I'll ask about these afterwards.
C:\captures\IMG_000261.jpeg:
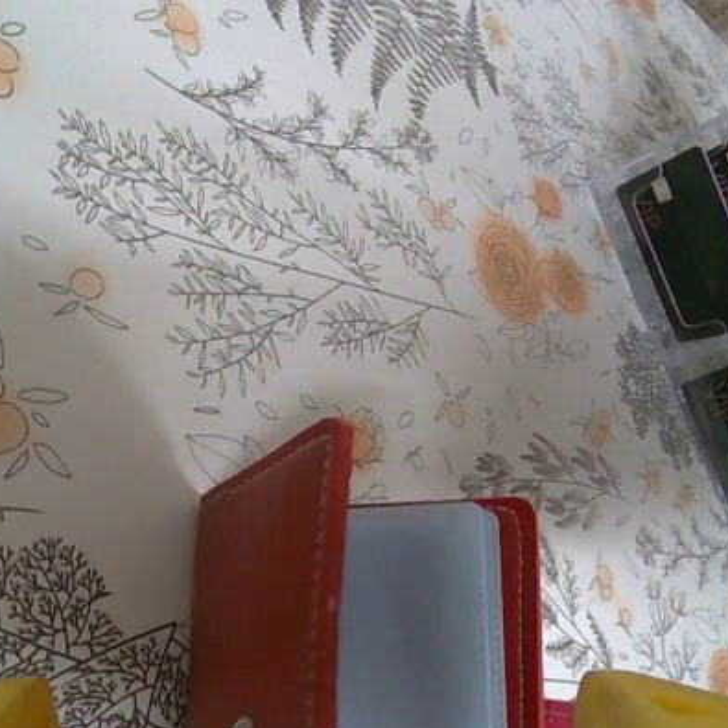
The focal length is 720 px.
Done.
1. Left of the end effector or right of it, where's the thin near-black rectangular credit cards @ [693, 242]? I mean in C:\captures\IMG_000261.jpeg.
right
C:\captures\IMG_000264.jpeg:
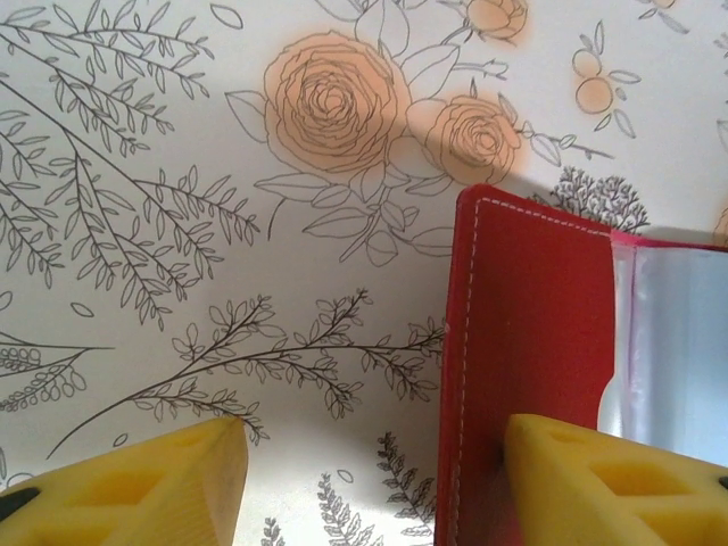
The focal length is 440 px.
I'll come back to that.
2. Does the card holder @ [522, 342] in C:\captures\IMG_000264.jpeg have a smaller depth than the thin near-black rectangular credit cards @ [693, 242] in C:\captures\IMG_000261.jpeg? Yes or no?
yes
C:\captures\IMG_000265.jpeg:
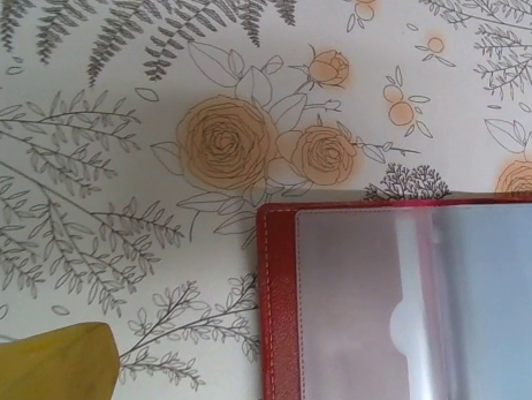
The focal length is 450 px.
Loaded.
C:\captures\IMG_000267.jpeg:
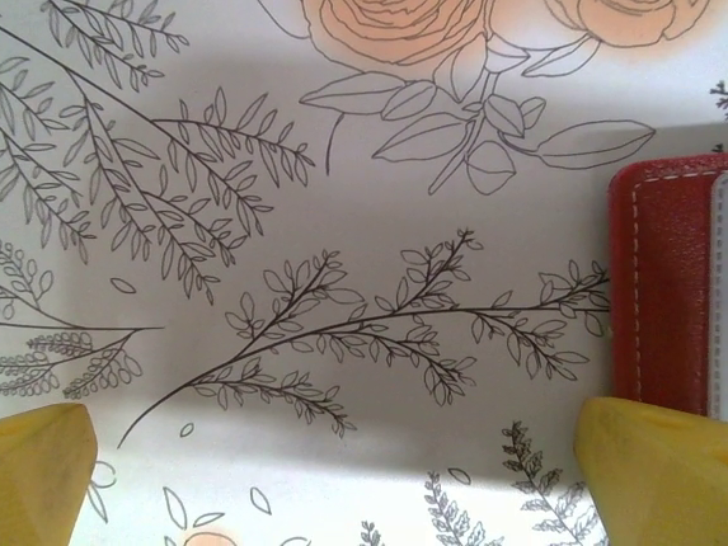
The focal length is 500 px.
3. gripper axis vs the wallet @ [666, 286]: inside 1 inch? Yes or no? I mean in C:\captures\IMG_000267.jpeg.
no
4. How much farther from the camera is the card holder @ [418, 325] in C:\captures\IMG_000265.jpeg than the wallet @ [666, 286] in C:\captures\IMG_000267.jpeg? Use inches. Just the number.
4.2
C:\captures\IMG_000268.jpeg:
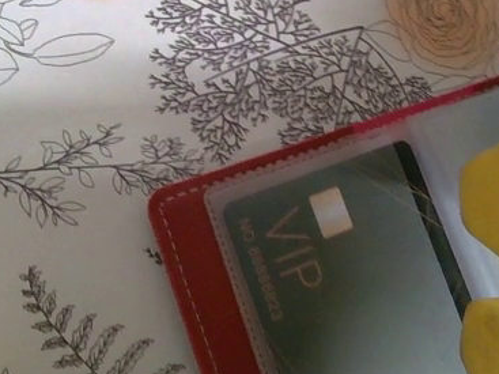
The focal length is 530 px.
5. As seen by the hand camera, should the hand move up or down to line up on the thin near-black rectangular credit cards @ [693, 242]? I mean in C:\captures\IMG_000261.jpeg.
up
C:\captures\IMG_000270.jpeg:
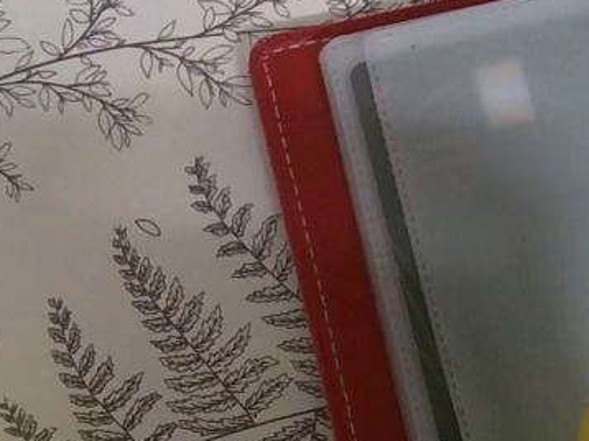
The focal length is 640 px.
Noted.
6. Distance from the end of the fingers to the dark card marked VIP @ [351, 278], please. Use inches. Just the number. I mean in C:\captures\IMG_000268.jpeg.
2.0
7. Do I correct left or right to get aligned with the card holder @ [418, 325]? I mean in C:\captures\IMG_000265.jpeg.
right
